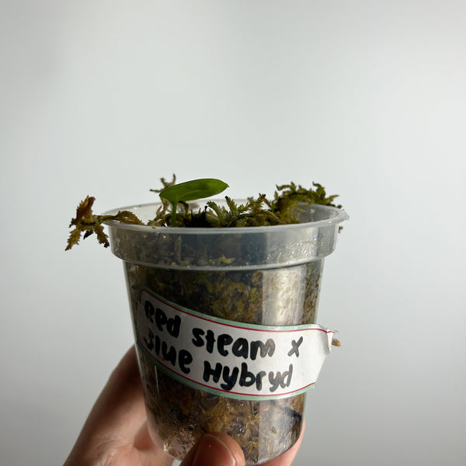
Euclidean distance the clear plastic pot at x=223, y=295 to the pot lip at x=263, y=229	23 mm
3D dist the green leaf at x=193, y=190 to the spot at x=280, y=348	55 mm
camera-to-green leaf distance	192 mm
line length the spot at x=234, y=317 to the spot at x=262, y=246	23 mm
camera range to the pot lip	181 mm
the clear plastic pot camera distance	185 mm
